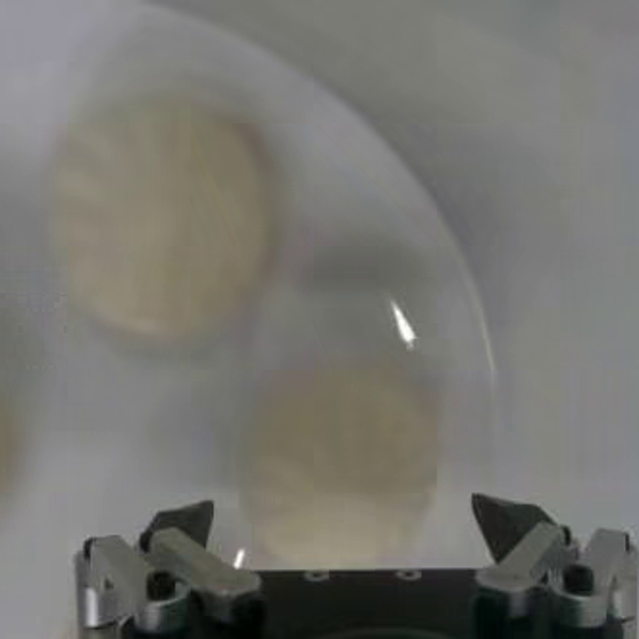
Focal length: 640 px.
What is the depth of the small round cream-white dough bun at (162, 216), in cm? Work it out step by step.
Actual size ≈ 8.7 cm
Edges: (162, 99), (162, 339)
Size in pixels = 339 - 99 = 240 px
Distance from the camera = focal length * actual size / size in pixels = 640 * 8.7 / 240 = 23.2 cm
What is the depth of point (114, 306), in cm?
23.3
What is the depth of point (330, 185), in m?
0.25
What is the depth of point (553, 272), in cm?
29.7
